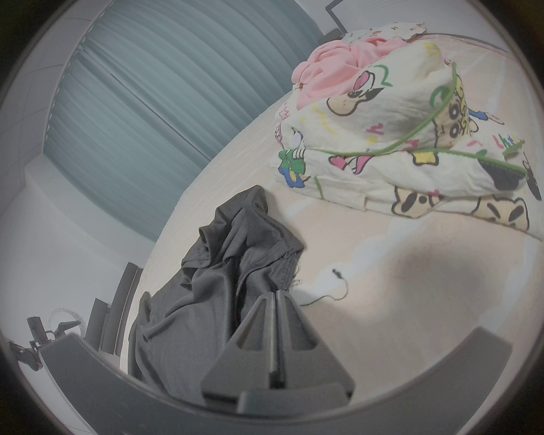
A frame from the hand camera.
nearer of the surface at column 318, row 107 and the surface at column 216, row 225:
The surface at column 318, row 107
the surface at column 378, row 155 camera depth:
7.3 centimeters
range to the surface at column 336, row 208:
10.9 centimeters
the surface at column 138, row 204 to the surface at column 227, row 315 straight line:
222.1 centimeters
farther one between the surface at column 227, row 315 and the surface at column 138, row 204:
The surface at column 138, row 204
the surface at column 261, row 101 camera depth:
113.2 centimeters
